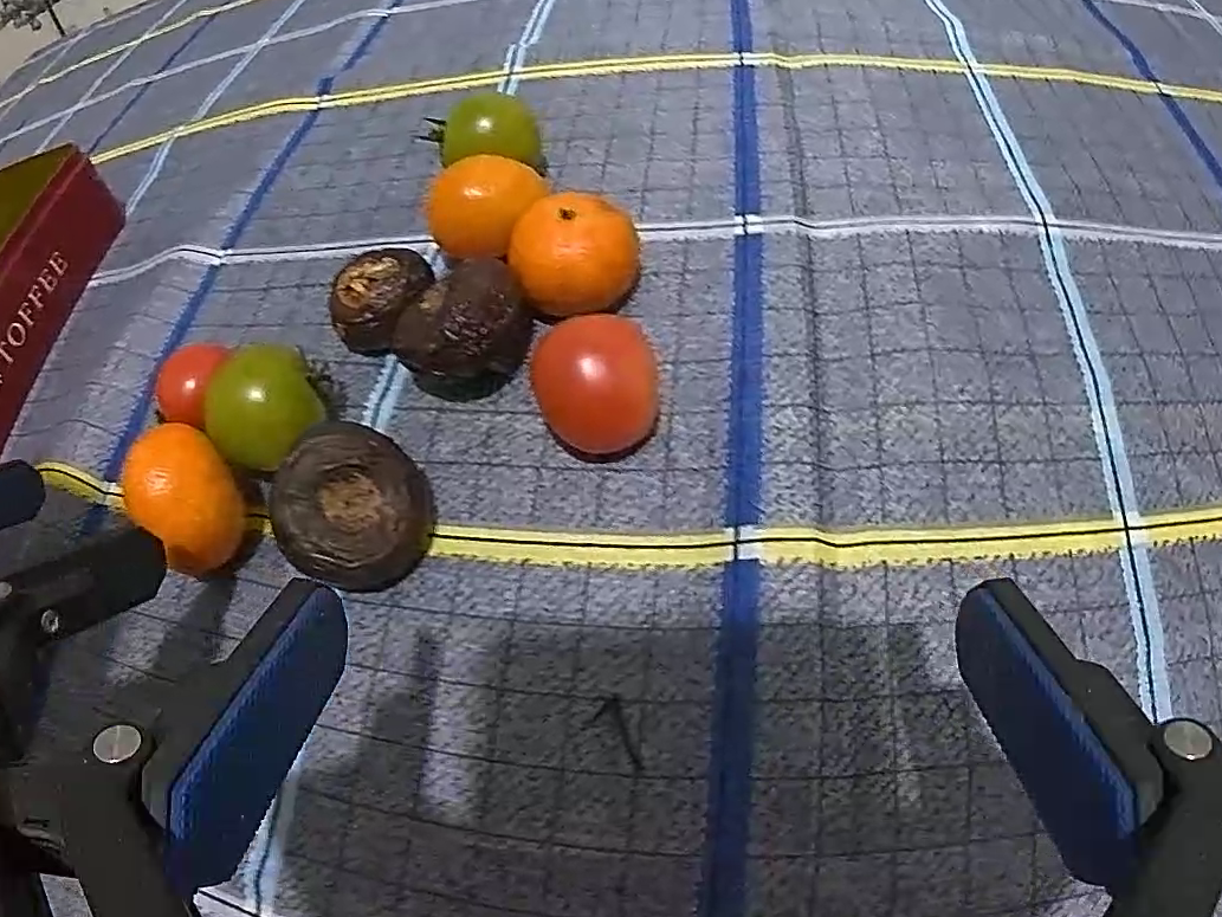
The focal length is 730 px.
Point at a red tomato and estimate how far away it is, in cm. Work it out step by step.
Pixel: (593, 368)
Edges: (589, 315), (600, 456)
Size in pixels = √((600 - 589)² + (456 - 315)²) = 141 px
True size ≈ 3.4 cm
Distance from the camera = focal length × true size / size in pixels = 730 × 3.4 / 141 = 17.6 cm
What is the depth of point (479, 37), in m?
0.34
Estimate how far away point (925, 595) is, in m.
0.15
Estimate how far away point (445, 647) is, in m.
0.16
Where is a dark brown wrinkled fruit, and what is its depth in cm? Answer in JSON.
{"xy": [349, 508], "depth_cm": 16.0}
